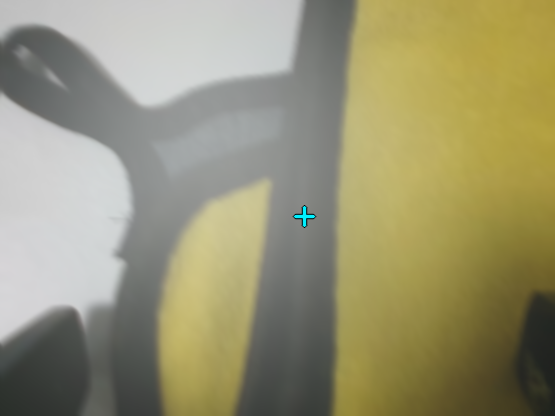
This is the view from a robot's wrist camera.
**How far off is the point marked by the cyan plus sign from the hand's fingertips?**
The distance separating the point marked by the cyan plus sign from the fingertips is 30 millimeters.

